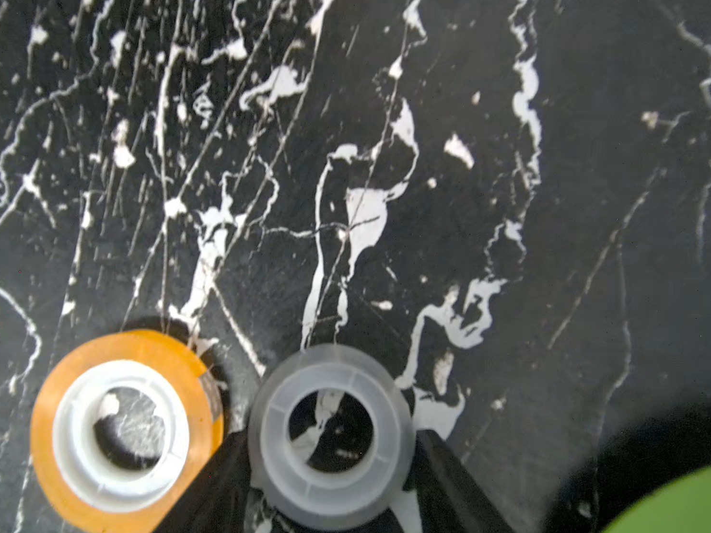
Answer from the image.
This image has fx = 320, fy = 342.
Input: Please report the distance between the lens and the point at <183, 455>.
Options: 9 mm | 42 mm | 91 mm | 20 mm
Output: 91 mm
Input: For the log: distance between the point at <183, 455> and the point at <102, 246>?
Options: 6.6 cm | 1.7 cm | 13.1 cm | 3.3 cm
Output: 6.6 cm
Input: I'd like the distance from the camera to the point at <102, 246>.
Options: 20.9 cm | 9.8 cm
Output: 9.8 cm
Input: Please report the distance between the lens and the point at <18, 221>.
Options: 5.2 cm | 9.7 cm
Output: 9.7 cm
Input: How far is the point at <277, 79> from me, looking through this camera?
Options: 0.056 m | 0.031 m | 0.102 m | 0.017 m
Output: 0.102 m
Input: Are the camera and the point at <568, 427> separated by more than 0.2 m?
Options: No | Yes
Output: No
